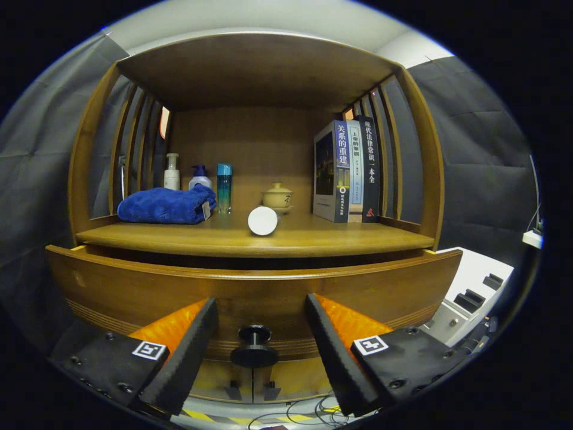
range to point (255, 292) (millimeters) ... 141
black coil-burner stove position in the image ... No black coil-burner stove in view.
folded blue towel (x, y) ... (168, 205)
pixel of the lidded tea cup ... (278, 196)
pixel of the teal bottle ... (224, 186)
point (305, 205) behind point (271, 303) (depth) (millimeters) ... 430
